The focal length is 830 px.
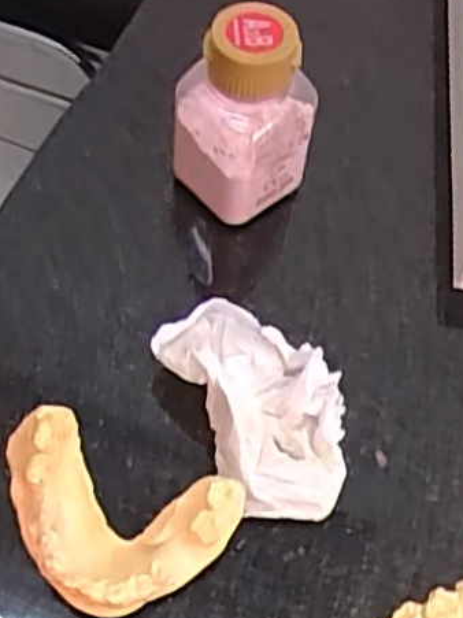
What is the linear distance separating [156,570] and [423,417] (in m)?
0.112

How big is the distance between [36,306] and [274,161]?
102 millimetres

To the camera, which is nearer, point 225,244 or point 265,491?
point 265,491

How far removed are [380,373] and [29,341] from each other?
5.00 inches

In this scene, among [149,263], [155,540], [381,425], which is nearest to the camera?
[155,540]

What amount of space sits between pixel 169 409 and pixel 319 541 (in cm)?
6.9

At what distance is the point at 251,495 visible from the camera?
26.2 centimetres

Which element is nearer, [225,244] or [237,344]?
[237,344]

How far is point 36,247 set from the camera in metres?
0.316

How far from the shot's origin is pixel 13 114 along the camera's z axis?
132.4 centimetres

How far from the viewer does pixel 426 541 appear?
270mm

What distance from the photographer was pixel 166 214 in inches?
13.20

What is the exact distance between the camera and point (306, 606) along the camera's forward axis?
0.836 feet

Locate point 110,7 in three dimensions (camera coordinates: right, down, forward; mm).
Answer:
(-196, -479, 1388)

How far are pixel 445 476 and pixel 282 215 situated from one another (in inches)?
4.82

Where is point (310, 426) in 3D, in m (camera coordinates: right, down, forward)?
(0.027, 0.040, 0.283)

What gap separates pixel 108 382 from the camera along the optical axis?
11.53 inches

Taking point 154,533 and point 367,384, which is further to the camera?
point 367,384

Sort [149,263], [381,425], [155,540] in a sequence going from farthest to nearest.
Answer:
[149,263]
[381,425]
[155,540]

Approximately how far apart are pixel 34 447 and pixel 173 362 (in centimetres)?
5.6

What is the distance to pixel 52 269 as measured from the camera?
1.025 feet

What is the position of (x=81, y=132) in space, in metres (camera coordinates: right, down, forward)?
(-0.062, -0.072, 0.348)

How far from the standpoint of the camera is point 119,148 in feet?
1.136
